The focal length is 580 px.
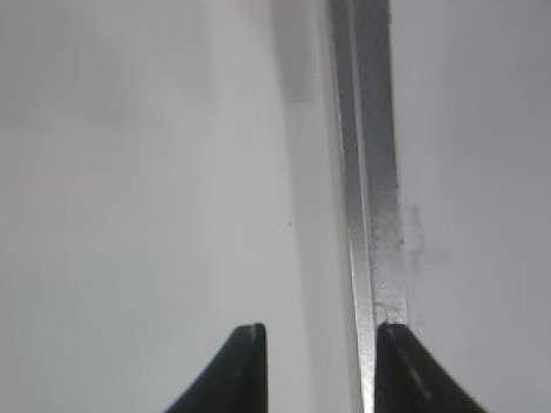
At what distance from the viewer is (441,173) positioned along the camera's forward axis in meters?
0.181

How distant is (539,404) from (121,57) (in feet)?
0.581

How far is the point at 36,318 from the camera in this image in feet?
0.681

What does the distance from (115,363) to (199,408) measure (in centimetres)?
13.4

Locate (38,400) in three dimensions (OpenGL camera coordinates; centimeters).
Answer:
(-8.4, -6.9, -21.4)

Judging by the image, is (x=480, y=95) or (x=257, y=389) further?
(x=480, y=95)

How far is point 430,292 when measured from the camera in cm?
18.8

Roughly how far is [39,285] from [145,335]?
39 mm

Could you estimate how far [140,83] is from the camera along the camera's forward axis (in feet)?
0.620

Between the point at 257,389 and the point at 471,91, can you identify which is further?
the point at 471,91

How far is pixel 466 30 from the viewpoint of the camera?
0.169 m

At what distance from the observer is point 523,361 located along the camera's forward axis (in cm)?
18.8

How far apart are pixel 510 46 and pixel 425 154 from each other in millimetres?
39

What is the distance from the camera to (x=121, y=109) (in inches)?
7.54

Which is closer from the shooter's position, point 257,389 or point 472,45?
point 257,389

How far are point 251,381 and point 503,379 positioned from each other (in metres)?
0.127

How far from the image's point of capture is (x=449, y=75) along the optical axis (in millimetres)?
173

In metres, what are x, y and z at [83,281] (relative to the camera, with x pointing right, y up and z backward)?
(-0.065, -0.026, -0.204)

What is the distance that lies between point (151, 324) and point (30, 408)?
56 millimetres

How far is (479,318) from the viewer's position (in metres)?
0.187

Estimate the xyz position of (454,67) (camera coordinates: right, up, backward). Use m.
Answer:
(0.054, 0.042, -0.172)
